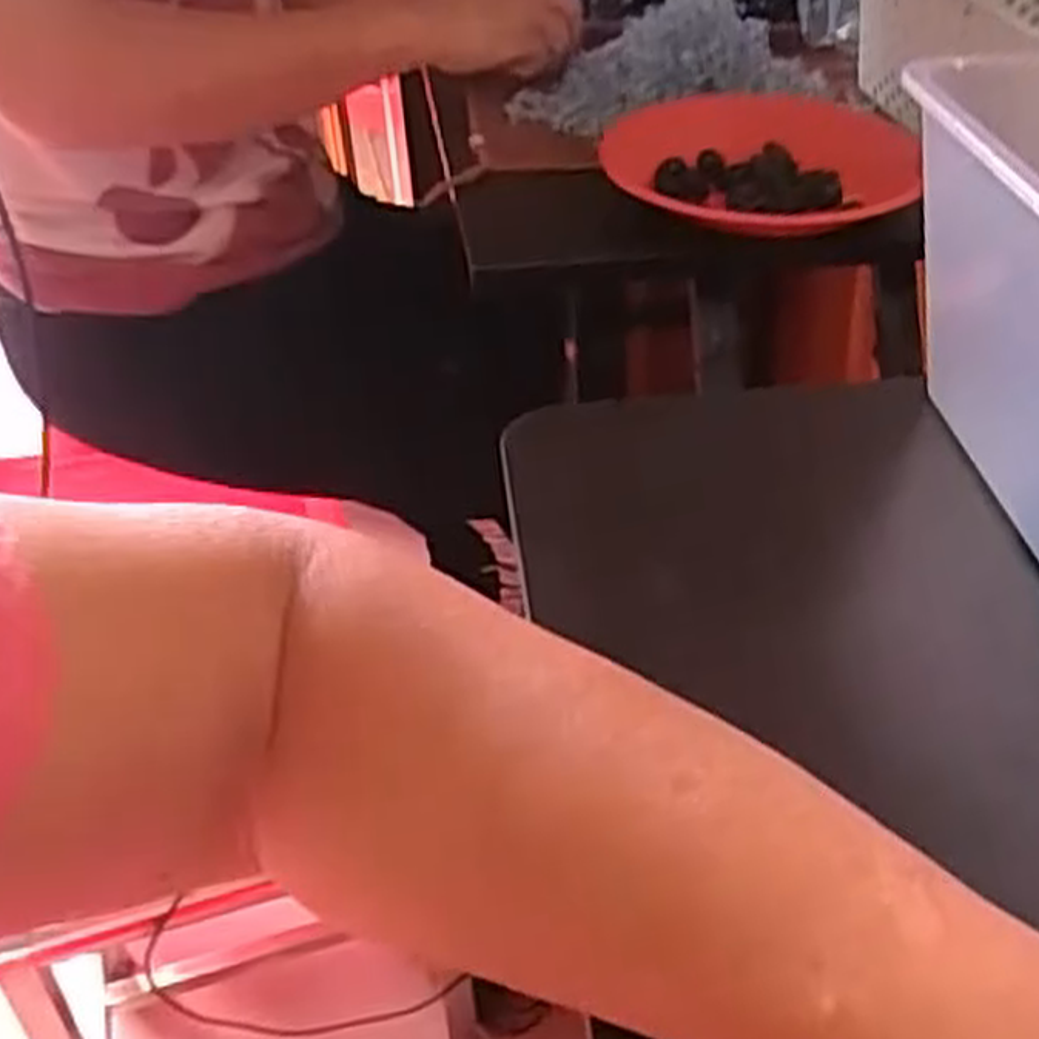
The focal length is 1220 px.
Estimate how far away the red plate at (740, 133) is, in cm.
75.9
